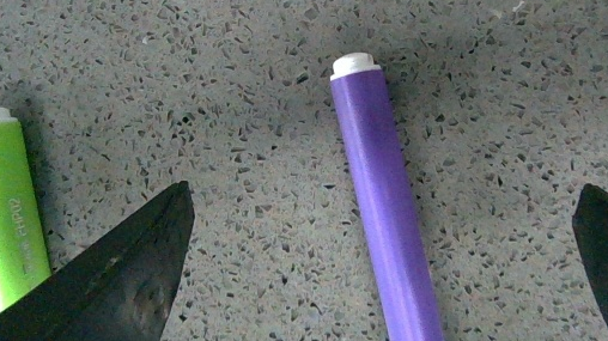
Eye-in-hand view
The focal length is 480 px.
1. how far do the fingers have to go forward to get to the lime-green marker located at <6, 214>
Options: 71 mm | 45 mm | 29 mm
29 mm
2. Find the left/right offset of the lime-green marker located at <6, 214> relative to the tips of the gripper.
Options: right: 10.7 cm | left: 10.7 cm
left: 10.7 cm
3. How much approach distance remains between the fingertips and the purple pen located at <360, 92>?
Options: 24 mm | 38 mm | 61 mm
38 mm
